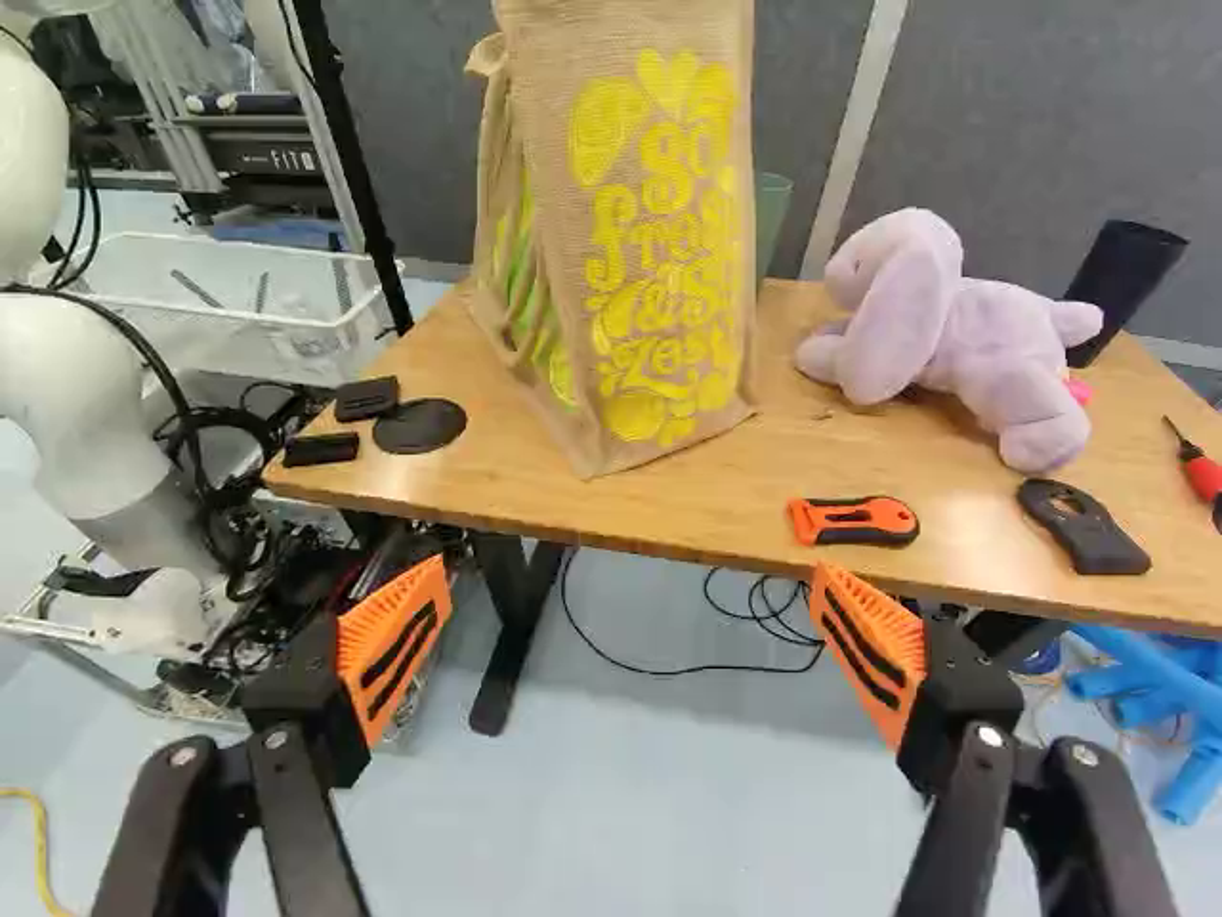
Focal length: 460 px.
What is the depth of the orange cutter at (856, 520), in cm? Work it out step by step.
Physical size ≈ 10.6 cm
Opposite edges: (791, 520), (917, 520)
Size in pixels = 917 - 791 = 126 px
Distance from the camera = focal length * physical size / size in pixels = 460 * 10.6 / 126 = 38.7 cm
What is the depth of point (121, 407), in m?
0.481
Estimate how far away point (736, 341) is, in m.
0.437
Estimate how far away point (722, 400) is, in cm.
45.8
